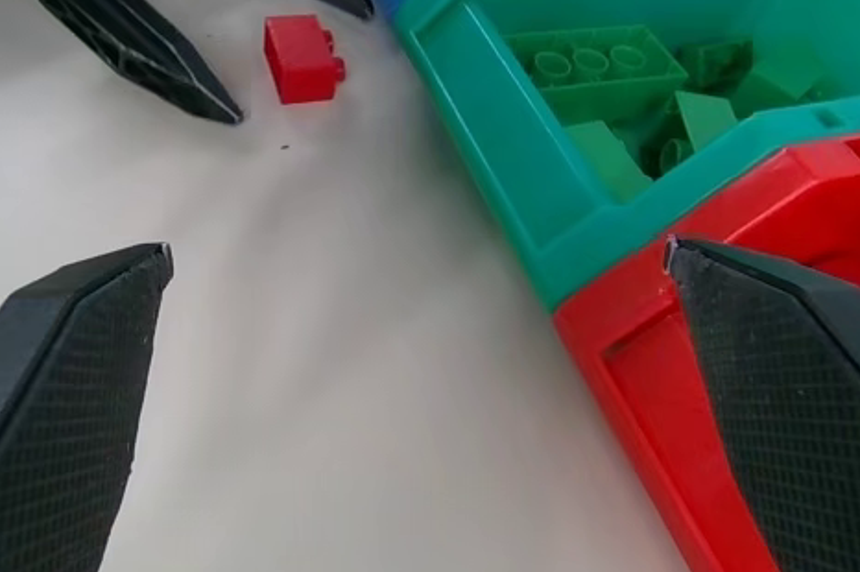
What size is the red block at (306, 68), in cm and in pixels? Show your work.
Real span ~ 3.1 cm
Endpoints: (302, 16), (310, 103)
Apparent span = sqrt((310 - 302)**2 + (103 - 16)**2) = 87 px
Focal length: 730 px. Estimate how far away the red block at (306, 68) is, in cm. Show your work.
Depth = focal length * real span / apparent span = 730 * 3.1 / 87 = 26.0 cm
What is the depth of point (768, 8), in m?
0.284
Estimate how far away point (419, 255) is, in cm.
22.7
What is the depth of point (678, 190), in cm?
16.6
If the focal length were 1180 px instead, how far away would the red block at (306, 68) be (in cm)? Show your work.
Depth = focal length * real span / apparent span = 1180 * 3.1 / 87 = 42.0 cm
